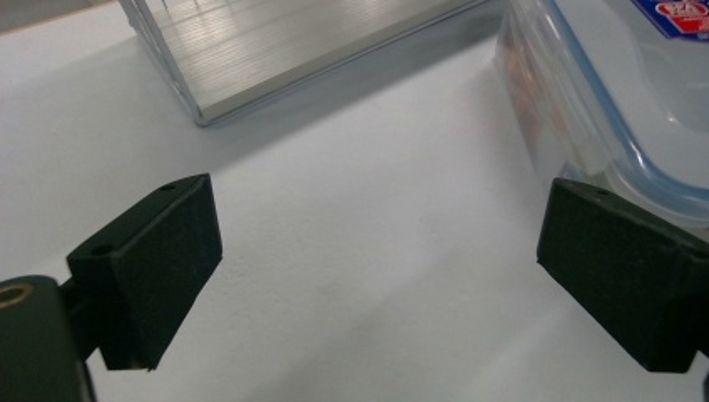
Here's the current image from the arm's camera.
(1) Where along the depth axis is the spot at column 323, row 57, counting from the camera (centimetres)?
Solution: Close to 25.0 cm.
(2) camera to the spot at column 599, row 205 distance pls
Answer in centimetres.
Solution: The spot at column 599, row 205 sits about 7.9 cm away.
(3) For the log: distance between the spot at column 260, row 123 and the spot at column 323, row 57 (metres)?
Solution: Straight line: 0.065 m.
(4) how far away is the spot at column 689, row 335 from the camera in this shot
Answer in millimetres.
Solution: Roughly 66 mm.
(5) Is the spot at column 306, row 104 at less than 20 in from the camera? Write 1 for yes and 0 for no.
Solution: 1
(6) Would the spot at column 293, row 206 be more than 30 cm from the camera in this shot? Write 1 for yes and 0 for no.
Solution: 0
